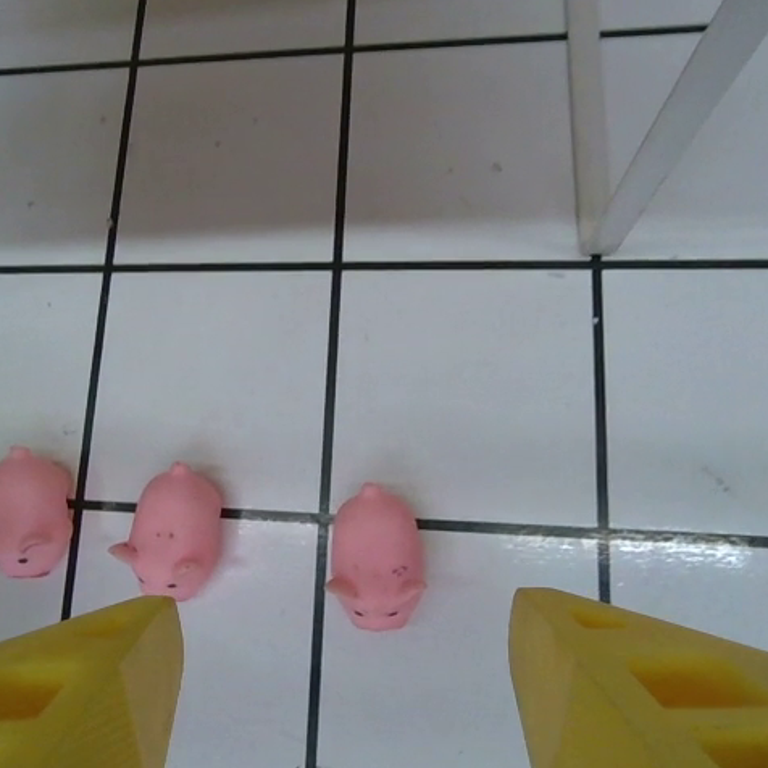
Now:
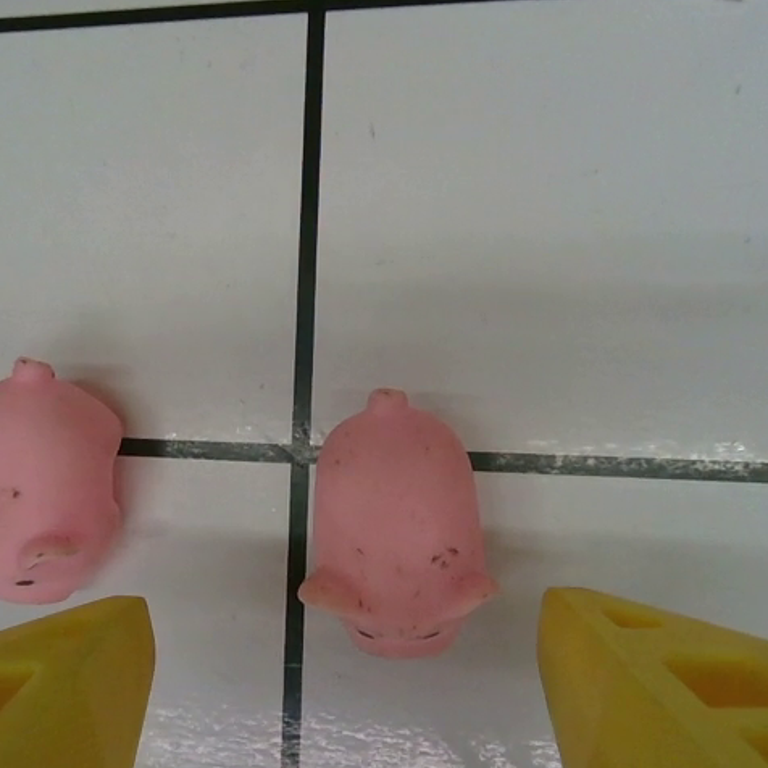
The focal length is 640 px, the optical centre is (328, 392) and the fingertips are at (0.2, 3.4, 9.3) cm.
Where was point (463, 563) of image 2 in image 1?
[409, 574]
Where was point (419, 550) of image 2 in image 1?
[386, 566]
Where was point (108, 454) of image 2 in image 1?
[216, 516]
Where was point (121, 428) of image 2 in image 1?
[221, 502]
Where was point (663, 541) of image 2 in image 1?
[523, 569]
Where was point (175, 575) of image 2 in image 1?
[248, 586]
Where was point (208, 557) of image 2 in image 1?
[269, 576]
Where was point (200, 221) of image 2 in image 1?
[268, 384]
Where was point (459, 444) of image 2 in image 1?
[409, 513]
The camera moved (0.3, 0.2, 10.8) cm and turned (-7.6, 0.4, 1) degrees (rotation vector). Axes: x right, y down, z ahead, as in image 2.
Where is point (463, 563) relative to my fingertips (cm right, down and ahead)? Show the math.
In image 1: (409, 574)
Lens distortion: small
Corrected for the turn = (409, 574) rotated by (7.6, -0.4, -1) degrees = (405, 484)
Disparity in y = 484 - 563 = -79 px
Pixels from centre = 484 - 392 = 92 px
Depth = (focal length · move down - pixels from centre · move ahead) / disparity = (640 · 0.2 - 92 · 10.8) / (-79) = (128 - 993.6) / (-79) = -865.6 / (-79) = 11.0 cm
Right of the camera = (x - centre x) · depth / focal length = (463 - 328) · 11.0 / 640 = 2.3 cm
Down from the camera = (y - centre y) · depth / focal length = (563 - 392) · 11.0 / 640 = 2.9 cm
Offset = (right, down, depth) - fingertips = (2.3, 2.9, 11.0) - (0.2, 3.4, 9.3) = (2.1, -0.5, 1.7) cm
Between the fingers? no
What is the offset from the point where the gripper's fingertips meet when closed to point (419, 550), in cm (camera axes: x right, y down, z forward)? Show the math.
In image 1: (386, 566)
Lens distortion: small
Corrected for the turn = (386, 566) rotated by (7.6, -0.4, -1) degrees = (382, 476)
Disparity in y = 476 - 550 = -74 px
Pixels from centre = 476 - 392 = 84 px
Depth = (focal length · move down - pixels from centre · move ahead) / disparity = (640 · 0.2 - 84 · 10.8) / (-74) = (128 - 907.2) / (-74) = -779.2 / (-74) = 10.5 cm
Right of the camera = (x - centre x) · depth / focal length = (419 - 328) · 10.5 / 640 = 1.5 cm
Down from the camera = (y - centre y) · depth / focal length = (550 - 392) · 10.5 / 640 = 2.6 cm
Offset = (right, down, depth) - fingertips = (1.5, 2.6, 10.5) - (0.2, 3.4, 9.3) = (1.3, -0.8, 1.2) cm
Between the fingers? maybe
